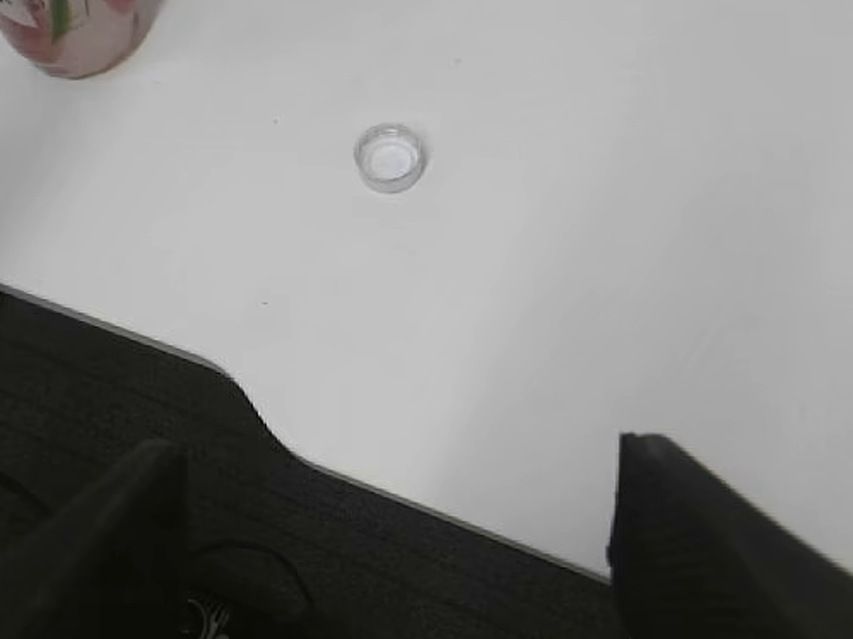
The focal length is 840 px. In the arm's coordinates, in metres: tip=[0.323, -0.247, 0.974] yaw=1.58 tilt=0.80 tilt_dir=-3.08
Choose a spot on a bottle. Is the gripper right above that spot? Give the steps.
Bottle: at (62, 5)
Spot straight below the gripper: (430, 632)
Offset right in the image ≈ -0.152 m
Offset up in the image ≈ 0.243 m
Image right, in the arm's axes = (cos(yaw), sin(yaw)) = (cos(1.58), sin(1.58)) = (-0.009, 1.000)
Image up, in the arm's axes = (-sin(yaw), cos(yaw)) = (-1.000, -0.009)
Move = offset right · image right + offset up · image up = -0.152 · (-0.009, 1.000) + 0.243 · (-1.000, -0.009) = (-0.242, -0.154) m
Target = tip + move = (0.323, -0.247) + (-0.242, -0.154) = (0.081, -0.401) m
Length of the move = √((-0.242)² + (-0.154)²) = 0.287 m
Lined up (within 0.02 m)? 0.287 ≥ 0.02, so no
